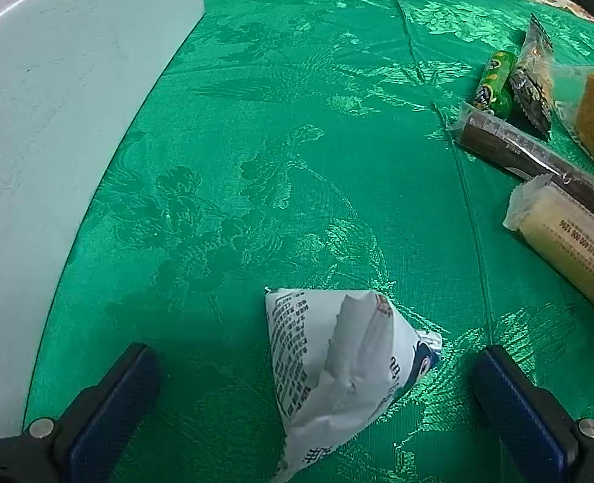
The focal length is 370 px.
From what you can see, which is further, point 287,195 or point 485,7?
point 485,7

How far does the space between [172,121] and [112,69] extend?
4.9cm

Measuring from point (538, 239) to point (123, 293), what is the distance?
0.173 metres

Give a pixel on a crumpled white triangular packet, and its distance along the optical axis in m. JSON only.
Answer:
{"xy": [340, 369], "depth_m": 0.088}

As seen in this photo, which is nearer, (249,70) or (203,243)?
(203,243)

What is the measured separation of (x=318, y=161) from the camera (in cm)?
17.4

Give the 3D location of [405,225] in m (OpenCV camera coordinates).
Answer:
(0.045, -0.007, 0.150)

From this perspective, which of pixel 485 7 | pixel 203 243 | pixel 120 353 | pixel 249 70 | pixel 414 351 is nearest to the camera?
pixel 414 351

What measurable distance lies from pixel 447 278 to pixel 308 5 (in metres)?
0.319

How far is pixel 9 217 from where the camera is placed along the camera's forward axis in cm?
10.6

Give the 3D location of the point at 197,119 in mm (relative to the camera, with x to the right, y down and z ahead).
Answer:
(-58, -70, 200)

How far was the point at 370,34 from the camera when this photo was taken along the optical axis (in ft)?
0.882

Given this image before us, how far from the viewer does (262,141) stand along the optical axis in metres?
0.185

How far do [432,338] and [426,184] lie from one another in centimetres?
7.7

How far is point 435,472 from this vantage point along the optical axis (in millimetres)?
93

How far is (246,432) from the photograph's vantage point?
10.5cm

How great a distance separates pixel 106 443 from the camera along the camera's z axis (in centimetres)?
7.6

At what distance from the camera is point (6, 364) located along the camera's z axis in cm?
9.9
